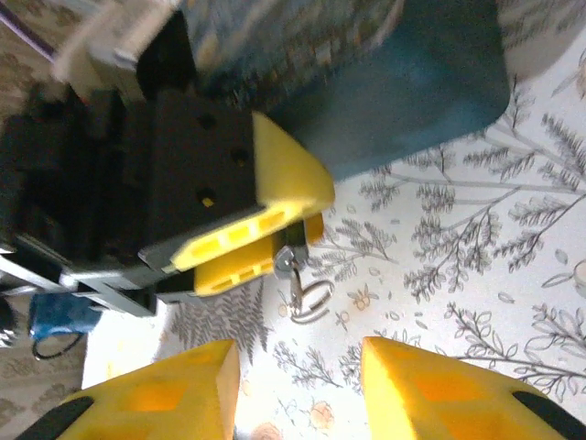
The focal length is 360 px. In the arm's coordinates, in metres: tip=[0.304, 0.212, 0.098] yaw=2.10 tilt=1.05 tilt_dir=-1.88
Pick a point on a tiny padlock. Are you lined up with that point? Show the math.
Tiny padlock: at (291, 262)
Where the gripper would land, going straight down: (454, 337)
Offset right in the image ≈ -0.031 m
Offset up in the image ≈ 0.030 m
Image right, in the arm's axes = (cos(yaw), sin(yaw)) = (cos(2.10), sin(2.10)) = (-0.505, 0.863)
Image up, in the arm's axes = (-sin(yaw), cos(yaw)) = (-0.863, -0.505)
Move = offset right × image right + offset up × image up = -0.031 × (-0.505, 0.863) + 0.030 × (-0.863, -0.505) = (-0.010, -0.042) m
Goal = tip + move = (0.304, 0.212) + (-0.010, -0.042) = (0.294, 0.170) m
Length of the move = √((-0.010)² + (-0.042)²) = 0.043 m
Lined up (within 0.02 m)? 0.043 ≥ 0.02, so no
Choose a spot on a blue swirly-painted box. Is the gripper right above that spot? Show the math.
Blue swirly-painted box: at (412, 82)
Where the gripper would land, going straight down: (454, 337)
Offset right in the image ≈ 0.027 m (measured in the arm's xy plane; from this camera angle, the point appears left of the landing spot)
Offset up in the image ≈ 0.079 m
Image right, in the arm's axes = (cos(yaw), sin(yaw)) = (cos(2.10), sin(2.10)) = (-0.505, 0.863)
Image up, in the arm's axes = (-sin(yaw), cos(yaw)) = (-0.863, -0.505)
Move = offset right × image right + offset up × image up = 0.027 × (-0.505, 0.863) + 0.079 × (-0.863, -0.505) = (-0.082, -0.017) m
Goal = tip + move = (0.304, 0.212) + (-0.082, -0.017) = (0.222, 0.195) m
Length of the move = √((-0.082)² + (-0.017)²) = 0.084 m
Lined up (within 0.02 m)? 0.084 ≥ 0.02, so no
